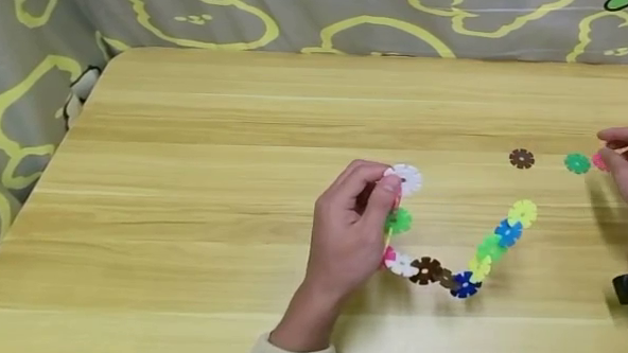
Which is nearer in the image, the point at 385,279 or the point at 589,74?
the point at 385,279

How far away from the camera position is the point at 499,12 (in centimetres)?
60.3

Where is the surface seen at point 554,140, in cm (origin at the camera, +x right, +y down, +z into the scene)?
(31.5, -4.7, 61.0)

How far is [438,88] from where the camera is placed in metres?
0.672

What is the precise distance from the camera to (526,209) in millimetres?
449

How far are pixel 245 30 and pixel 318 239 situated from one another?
43.3cm

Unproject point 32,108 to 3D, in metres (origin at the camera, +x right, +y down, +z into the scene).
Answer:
(-0.319, -0.093, 0.658)

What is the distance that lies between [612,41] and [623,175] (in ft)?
0.976

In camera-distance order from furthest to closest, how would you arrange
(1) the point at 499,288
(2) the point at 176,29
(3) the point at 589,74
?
1. (2) the point at 176,29
2. (3) the point at 589,74
3. (1) the point at 499,288

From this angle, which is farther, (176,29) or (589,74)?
(176,29)

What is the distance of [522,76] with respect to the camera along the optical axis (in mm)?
671

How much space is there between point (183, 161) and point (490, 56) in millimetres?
449

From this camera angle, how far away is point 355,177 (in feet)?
1.355

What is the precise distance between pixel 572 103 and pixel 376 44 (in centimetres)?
30.3

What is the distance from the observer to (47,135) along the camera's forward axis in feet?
2.275

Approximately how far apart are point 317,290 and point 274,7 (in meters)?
0.445

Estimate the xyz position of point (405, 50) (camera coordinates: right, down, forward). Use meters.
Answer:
(0.131, -0.205, 0.708)

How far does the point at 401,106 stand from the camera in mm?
666

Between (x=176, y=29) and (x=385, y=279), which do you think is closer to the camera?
(x=385, y=279)

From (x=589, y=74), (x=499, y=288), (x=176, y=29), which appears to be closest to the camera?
(x=499, y=288)

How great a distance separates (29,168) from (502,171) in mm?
576

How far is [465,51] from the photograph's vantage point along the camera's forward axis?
2.259 ft

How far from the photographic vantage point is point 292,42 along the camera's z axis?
73.3 centimetres
